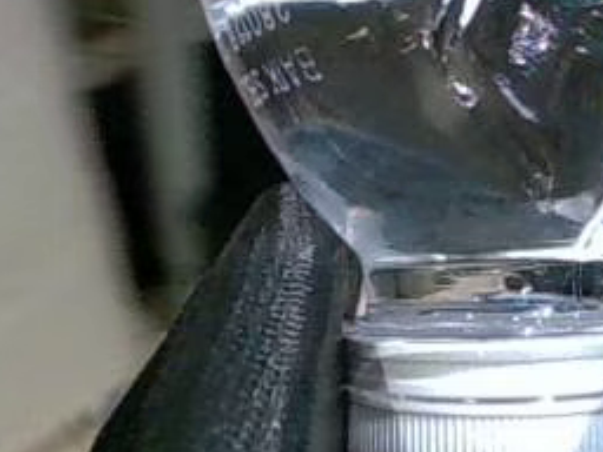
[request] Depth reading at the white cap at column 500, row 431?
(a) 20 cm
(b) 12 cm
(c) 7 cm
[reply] c
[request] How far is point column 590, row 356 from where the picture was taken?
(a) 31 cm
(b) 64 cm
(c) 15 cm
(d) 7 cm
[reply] d
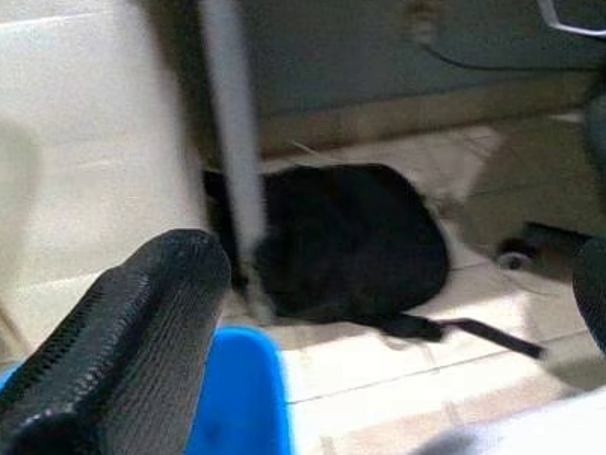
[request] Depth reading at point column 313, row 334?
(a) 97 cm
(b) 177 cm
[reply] a
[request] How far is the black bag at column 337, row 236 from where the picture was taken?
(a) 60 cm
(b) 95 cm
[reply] b
